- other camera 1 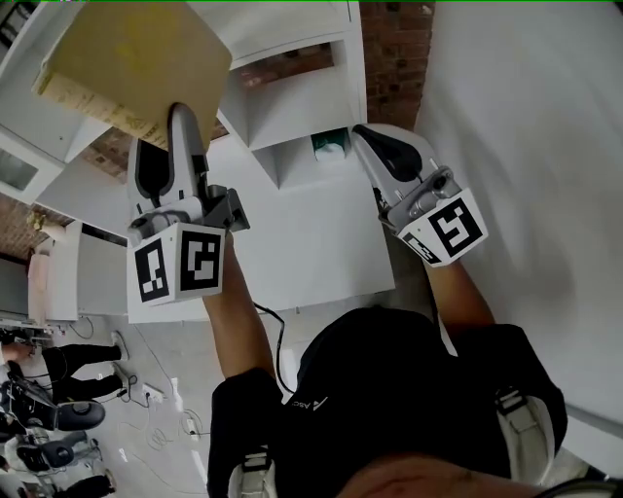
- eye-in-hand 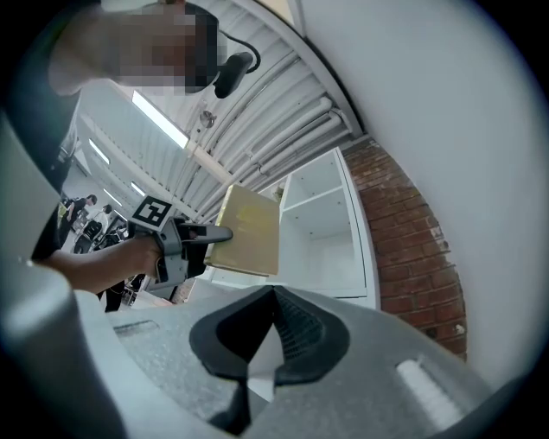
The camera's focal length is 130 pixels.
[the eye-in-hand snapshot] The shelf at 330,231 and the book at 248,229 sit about 42.9 centimeters from each other.
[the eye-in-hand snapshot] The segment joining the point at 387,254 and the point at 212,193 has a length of 306.2 centimeters.
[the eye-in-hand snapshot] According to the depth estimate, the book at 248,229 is 33.4 centimeters from the camera.
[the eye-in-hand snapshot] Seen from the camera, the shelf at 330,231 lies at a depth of 59.7 centimeters.
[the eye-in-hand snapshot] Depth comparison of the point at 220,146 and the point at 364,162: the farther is the point at 220,146.
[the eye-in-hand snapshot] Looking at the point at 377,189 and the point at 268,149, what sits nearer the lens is the point at 377,189.
